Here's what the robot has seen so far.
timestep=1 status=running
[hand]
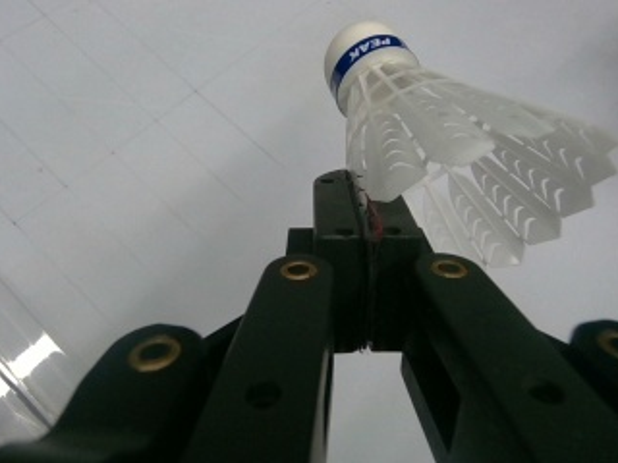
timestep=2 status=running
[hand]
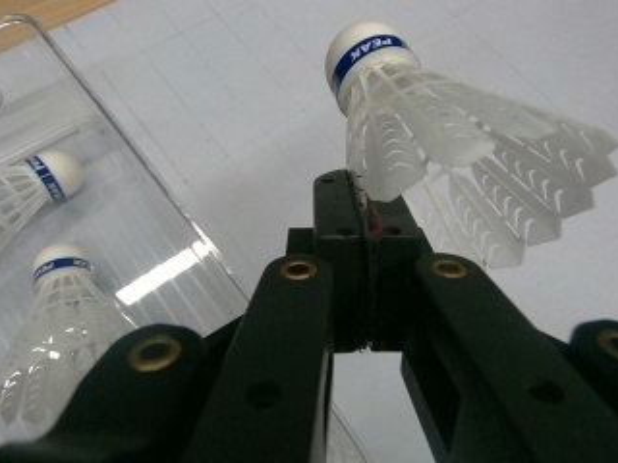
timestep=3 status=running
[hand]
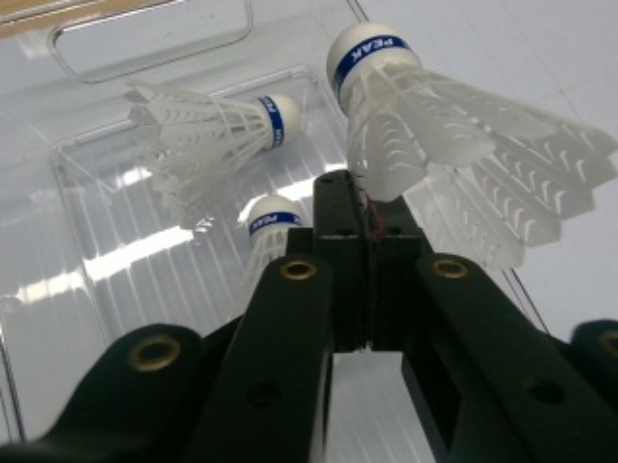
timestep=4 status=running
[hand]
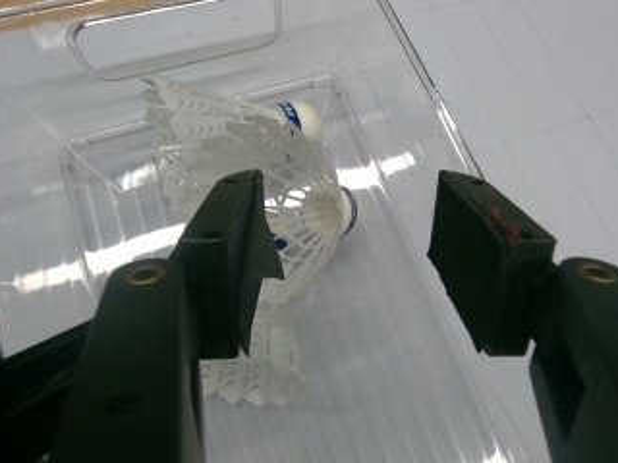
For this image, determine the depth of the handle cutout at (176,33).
Around 24.4 cm
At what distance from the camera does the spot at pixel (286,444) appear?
Around 18.2 cm
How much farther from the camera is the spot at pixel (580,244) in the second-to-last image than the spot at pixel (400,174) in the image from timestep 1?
13.3 cm
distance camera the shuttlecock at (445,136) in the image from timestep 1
Around 8.5 cm
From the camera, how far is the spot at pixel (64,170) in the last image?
Around 21.5 cm
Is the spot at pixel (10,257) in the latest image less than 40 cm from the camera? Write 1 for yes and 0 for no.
1
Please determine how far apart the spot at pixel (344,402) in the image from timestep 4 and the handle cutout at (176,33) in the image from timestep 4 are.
Around 22.0 cm
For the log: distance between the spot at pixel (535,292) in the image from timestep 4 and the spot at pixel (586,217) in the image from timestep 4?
Around 18.4 cm
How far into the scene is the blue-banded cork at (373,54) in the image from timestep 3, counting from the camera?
Around 9.9 cm
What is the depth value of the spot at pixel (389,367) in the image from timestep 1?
Around 21.0 cm
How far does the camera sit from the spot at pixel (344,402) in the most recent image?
Around 18.9 cm
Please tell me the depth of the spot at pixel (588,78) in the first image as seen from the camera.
Around 28.5 cm
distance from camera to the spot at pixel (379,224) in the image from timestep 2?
Around 9.1 cm
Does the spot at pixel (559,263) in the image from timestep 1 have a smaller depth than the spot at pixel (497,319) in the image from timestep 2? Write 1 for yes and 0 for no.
0
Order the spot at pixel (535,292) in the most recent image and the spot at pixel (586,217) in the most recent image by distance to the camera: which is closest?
The spot at pixel (535,292) in the most recent image
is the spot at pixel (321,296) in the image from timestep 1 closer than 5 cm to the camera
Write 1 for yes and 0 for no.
0
